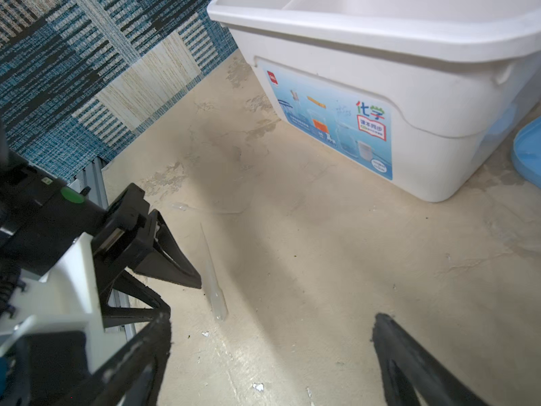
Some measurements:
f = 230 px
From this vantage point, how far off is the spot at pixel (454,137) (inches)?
Close to 5.7 in.
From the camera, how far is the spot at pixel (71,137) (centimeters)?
The camera is 57.6 cm from the spot at pixel (71,137).
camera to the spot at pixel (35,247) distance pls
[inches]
It's roughly 5.8 in from the lens.
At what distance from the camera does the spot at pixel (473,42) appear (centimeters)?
9.0 cm or so.
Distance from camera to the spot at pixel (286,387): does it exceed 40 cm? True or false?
false
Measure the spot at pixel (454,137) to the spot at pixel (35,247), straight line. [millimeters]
277 mm
